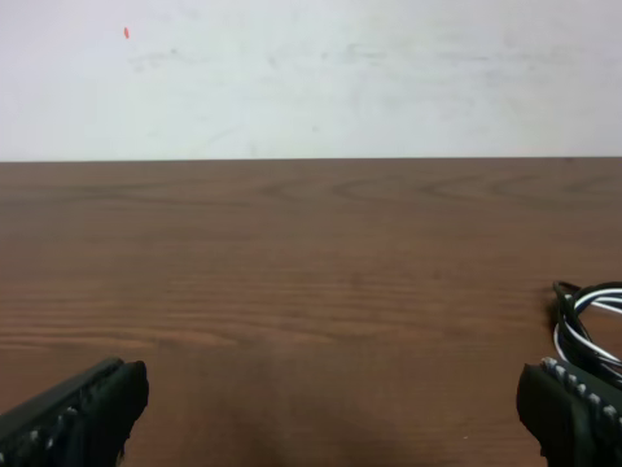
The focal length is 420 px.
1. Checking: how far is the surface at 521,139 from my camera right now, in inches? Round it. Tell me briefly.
The distance from the camera to the surface at 521,139 is 24 in.
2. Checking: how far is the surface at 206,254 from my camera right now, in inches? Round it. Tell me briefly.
The distance from the camera to the surface at 206,254 is 17 in.
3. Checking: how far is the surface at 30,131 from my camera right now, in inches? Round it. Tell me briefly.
The distance from the camera to the surface at 30,131 is 23 in.
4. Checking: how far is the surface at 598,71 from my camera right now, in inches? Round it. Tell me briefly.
The distance from the camera to the surface at 598,71 is 22 in.
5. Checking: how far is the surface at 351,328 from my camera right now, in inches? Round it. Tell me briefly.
The distance from the camera to the surface at 351,328 is 13 in.
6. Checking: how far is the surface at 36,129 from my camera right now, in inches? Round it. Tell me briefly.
The distance from the camera to the surface at 36,129 is 23 in.
